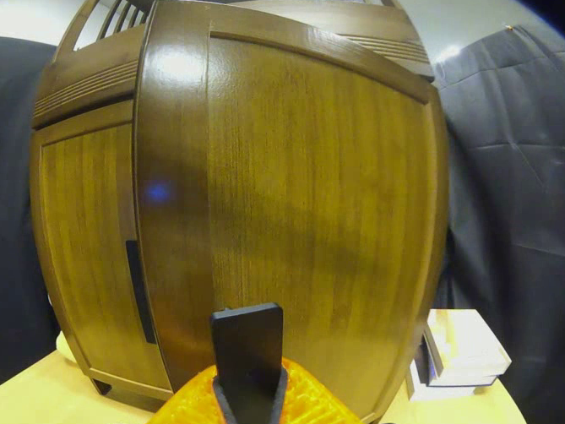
### Check which of the spot at (245,250) and the spot at (114,198) is farther from the camera.
The more distant is the spot at (114,198).

### 9 cm: is the spot at (426,164) farther than that from the camera? Return a boolean.
True

### How much distance separates the camera from the spot at (325,361) in cm? No need to be exact.
13 cm from the camera.

